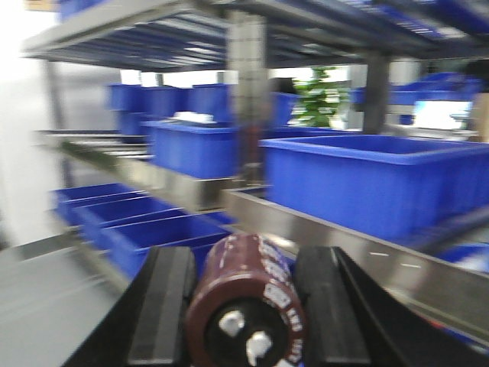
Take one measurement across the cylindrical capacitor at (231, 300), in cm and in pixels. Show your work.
Real size ≈ 2.8 cm
Edges: (191, 300), (299, 300)
Size in the image = 299 − 191 = 108 px
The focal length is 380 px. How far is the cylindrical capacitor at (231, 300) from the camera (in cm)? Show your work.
Distance from the camera = focal length × real size / size in the image = 380 × 2.8 / 108 = 9.9 cm
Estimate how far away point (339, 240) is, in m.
0.741
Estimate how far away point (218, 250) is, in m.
0.124
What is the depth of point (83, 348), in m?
0.075
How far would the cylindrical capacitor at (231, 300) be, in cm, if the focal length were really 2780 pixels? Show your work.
Distance from the camera = focal length × real size / size in the image = 2780 × 2.8 / 108 = 72.1 cm
